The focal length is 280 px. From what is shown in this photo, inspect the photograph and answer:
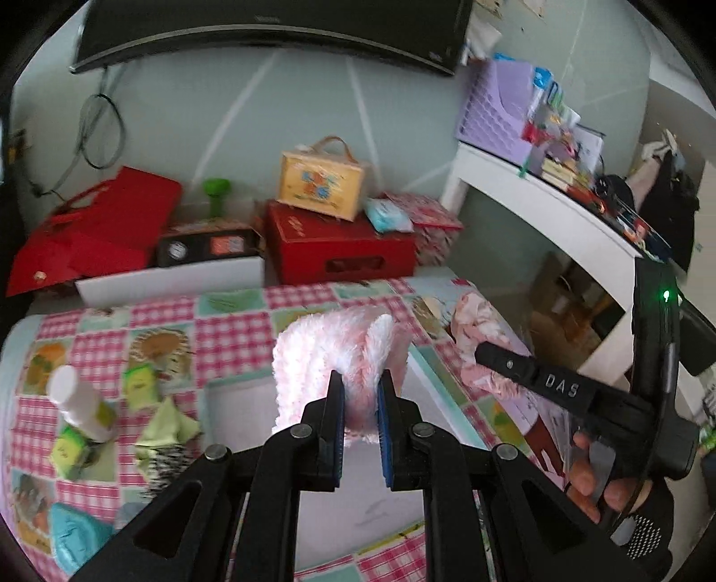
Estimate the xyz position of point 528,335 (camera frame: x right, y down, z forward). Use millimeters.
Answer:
(442, 72, 606)

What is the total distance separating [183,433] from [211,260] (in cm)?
31.4

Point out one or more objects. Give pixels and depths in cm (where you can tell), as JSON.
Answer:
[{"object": "white tray", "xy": [251, 412], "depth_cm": 30.0}, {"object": "checked tablecloth", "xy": [223, 323], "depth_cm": 39.2}, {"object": "white bottle", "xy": [78, 403]}, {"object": "yellow case", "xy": [319, 182], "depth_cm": 59.5}, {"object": "fluffy pink cloth", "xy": [333, 344], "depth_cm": 12.4}]

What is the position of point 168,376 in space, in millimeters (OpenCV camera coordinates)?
(-257, 94, 304)

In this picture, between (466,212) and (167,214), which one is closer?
(167,214)

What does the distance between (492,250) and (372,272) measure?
0.852m

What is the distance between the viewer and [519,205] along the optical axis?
22.48 inches

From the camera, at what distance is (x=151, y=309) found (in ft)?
1.213

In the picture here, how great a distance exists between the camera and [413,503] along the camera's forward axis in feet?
0.825

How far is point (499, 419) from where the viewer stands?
0.356m

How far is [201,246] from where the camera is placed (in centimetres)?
42.7

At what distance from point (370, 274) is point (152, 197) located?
550 millimetres

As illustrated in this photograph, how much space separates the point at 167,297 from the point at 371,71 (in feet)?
2.410

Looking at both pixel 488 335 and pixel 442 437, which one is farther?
pixel 488 335

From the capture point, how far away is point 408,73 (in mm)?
555

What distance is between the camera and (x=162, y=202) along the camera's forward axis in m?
0.460

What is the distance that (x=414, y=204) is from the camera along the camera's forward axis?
0.773 meters
